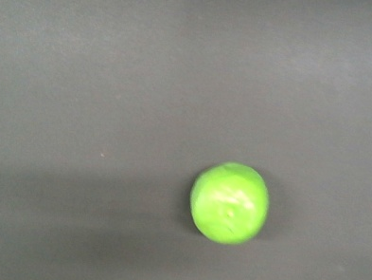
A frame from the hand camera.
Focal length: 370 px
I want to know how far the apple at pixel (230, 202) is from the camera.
Its depth is about 33.2 cm.
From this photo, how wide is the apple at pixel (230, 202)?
Maybe 7.6 cm.
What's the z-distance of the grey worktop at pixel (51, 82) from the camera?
About 37.4 cm.
